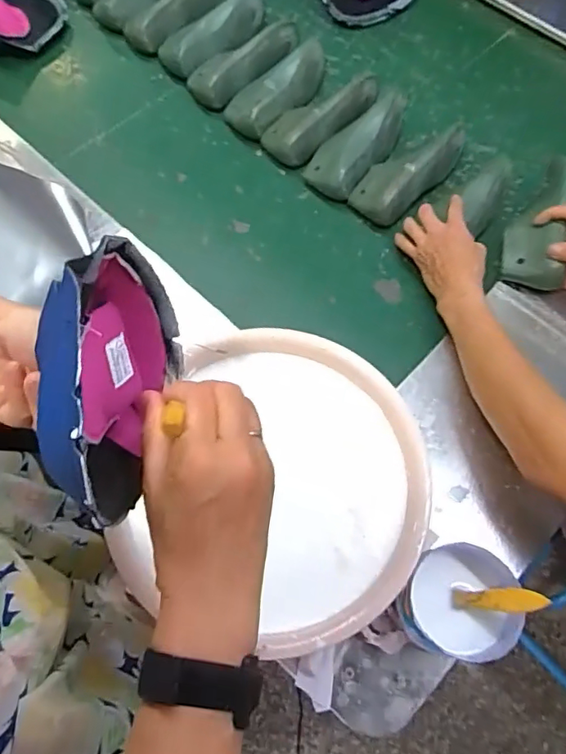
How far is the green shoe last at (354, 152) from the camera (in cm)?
83.7
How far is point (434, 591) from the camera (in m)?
0.498
